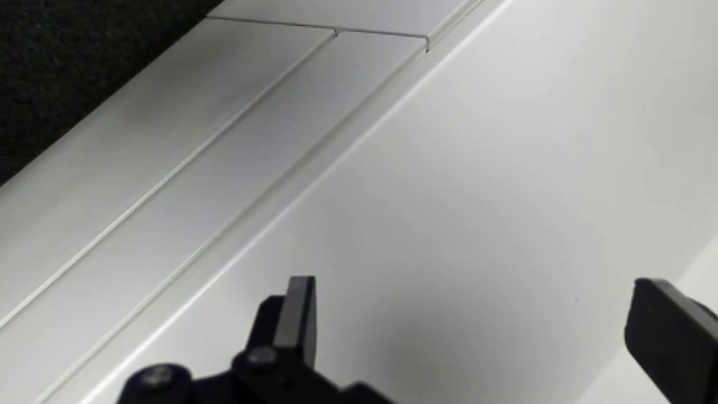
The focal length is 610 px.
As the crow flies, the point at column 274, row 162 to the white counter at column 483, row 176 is 21 centimeters.
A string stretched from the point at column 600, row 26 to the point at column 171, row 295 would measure 51 centimeters.
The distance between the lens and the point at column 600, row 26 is 65 centimeters.
